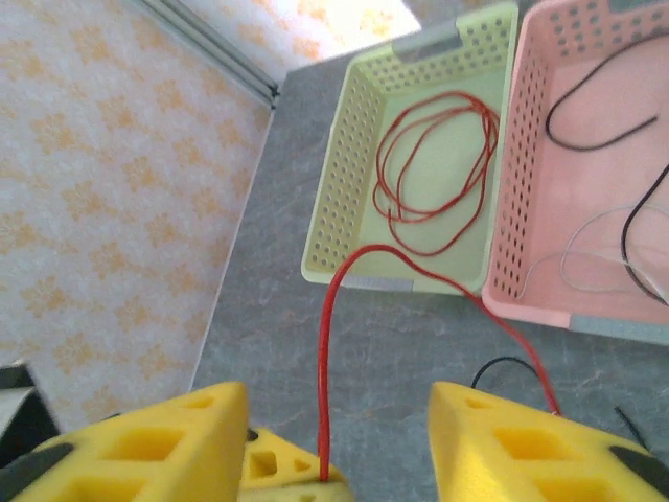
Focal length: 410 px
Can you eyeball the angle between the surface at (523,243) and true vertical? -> 7 deg
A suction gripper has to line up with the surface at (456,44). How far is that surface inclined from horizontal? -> 85 deg
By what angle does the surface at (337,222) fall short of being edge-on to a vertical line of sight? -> 4 deg
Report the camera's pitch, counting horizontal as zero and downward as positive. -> 47 deg
